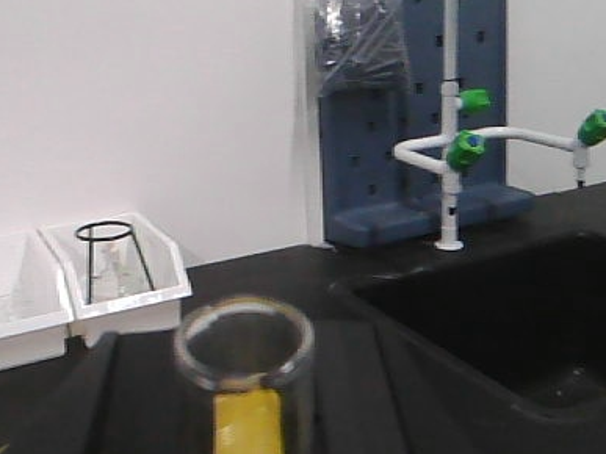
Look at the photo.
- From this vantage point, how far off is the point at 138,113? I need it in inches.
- 45.9 in
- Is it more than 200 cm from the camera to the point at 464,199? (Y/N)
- N
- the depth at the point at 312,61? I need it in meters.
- 1.272 m
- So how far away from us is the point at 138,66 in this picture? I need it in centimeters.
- 114.6 cm
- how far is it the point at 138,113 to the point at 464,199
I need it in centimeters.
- 61.2 cm
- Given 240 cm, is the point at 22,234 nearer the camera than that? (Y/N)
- Y
